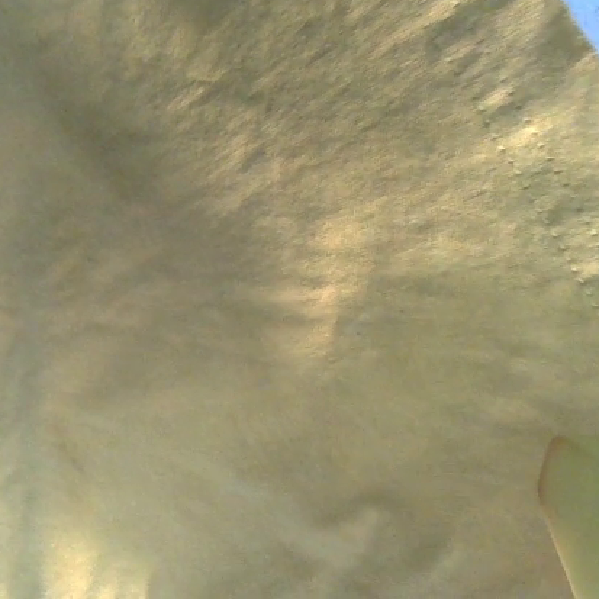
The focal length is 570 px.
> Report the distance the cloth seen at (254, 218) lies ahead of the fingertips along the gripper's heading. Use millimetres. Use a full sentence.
Counting only the direction the gripper points, the cloth seen at (254, 218) is ahead of the jaw tips by 59 mm.
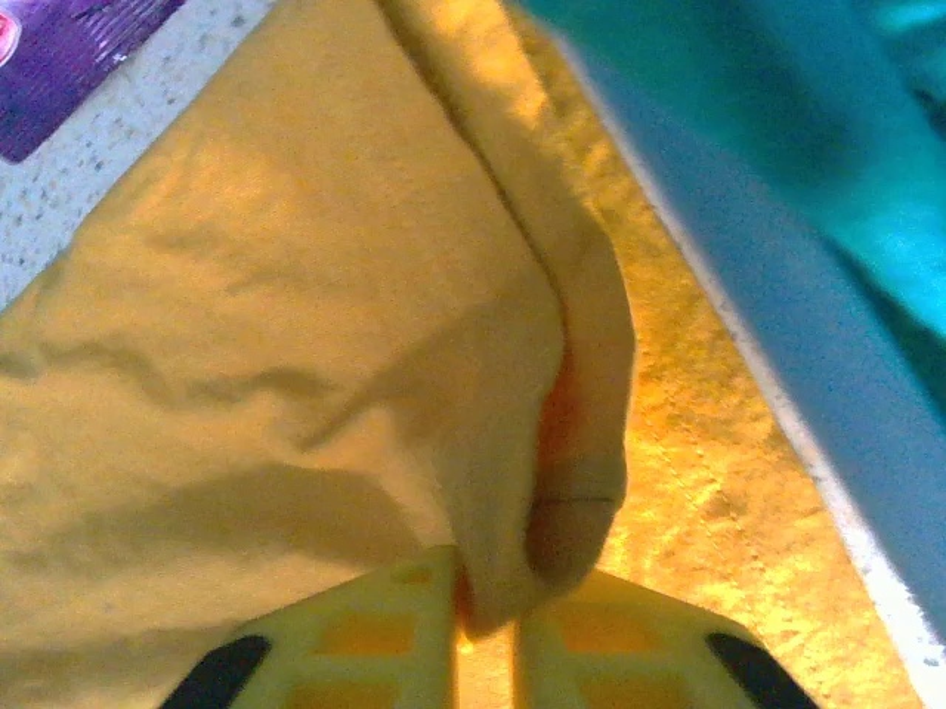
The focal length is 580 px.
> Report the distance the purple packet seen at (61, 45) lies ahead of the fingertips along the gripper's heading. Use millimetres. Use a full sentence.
Counting only the direction the gripper points, the purple packet seen at (61, 45) is ahead of the jaw tips by 106 mm.
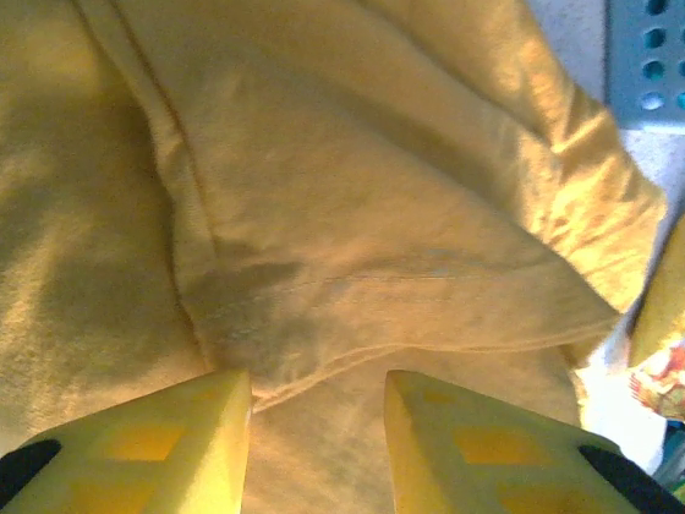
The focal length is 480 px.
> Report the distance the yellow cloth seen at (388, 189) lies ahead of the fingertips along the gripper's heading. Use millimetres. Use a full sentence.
Counting only the direction the gripper points, the yellow cloth seen at (388, 189) is ahead of the jaw tips by 41 mm.
